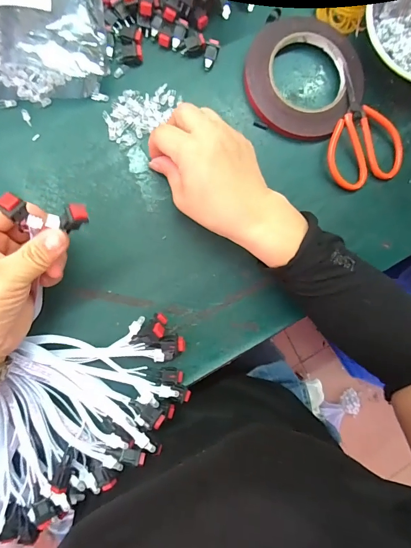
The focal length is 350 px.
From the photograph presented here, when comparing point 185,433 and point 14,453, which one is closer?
point 14,453

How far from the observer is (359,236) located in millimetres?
354

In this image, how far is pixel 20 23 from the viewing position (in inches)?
11.55

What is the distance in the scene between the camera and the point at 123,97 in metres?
0.32

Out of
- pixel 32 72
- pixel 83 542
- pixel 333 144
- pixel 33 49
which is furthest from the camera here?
pixel 333 144

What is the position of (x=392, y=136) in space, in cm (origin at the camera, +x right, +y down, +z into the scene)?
(19.7, -14.5, 36.2)

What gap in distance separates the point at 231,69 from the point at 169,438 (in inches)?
14.36

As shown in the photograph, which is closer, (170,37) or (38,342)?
(38,342)

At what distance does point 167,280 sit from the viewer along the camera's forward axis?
325 millimetres

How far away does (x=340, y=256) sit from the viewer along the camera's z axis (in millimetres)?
289

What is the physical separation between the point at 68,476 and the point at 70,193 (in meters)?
0.24

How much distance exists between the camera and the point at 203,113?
0.935 feet

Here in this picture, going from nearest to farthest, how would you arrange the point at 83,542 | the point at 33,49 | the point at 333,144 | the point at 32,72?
the point at 83,542, the point at 33,49, the point at 32,72, the point at 333,144

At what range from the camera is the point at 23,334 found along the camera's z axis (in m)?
0.26

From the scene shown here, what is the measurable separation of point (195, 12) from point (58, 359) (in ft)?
1.13

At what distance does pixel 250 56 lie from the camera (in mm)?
340

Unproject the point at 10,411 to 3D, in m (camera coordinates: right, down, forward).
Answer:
(-0.160, 0.112, 0.282)

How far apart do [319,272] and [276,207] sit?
0.212 ft

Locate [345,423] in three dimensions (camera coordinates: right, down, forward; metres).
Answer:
(0.487, 0.522, 1.202)

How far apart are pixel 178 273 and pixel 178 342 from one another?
0.07 m

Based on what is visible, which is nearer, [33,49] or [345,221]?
[33,49]

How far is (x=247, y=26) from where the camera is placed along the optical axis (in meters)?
0.35

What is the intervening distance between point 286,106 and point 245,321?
0.706 feet
